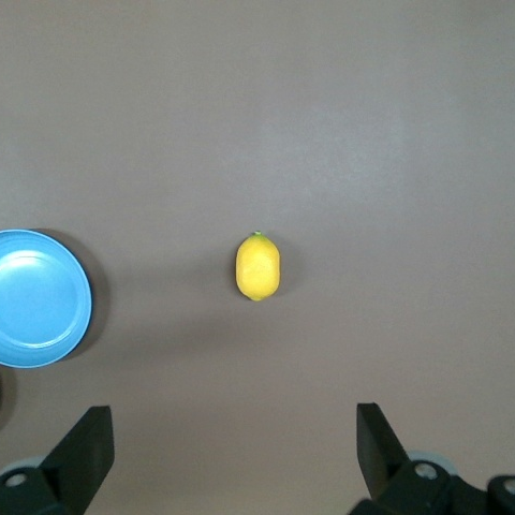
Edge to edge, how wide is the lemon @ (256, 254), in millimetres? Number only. 56
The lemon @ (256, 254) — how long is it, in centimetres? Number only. 9.2
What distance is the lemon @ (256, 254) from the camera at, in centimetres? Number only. 53.7
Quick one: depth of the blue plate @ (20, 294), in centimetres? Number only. 59.3
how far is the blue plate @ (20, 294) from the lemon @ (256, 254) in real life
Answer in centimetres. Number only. 34.9
